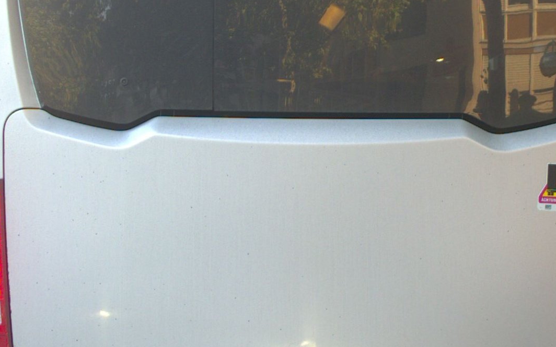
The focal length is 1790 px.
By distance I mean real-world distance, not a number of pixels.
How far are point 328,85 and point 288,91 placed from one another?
0.54 ft

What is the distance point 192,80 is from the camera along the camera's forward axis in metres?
6.28

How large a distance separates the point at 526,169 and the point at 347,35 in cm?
78

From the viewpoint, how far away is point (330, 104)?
20.6 feet

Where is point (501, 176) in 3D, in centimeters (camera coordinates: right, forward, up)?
(78, 629, -1)

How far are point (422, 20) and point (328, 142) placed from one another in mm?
545

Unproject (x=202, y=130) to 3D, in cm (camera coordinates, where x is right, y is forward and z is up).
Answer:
(-27, 635, 15)

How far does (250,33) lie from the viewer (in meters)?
6.31

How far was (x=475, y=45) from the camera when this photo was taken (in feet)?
20.6

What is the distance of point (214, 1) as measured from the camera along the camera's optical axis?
6277 mm

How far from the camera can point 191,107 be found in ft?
20.7

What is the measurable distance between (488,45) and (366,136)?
0.53m

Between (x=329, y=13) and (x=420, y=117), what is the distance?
0.48 metres

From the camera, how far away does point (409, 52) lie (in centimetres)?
631

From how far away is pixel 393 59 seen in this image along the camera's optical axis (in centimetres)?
632

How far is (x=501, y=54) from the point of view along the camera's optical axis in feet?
20.7

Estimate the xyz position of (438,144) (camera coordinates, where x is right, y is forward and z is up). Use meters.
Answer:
(0.56, 6.29, 0.10)

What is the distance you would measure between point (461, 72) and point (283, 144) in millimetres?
668
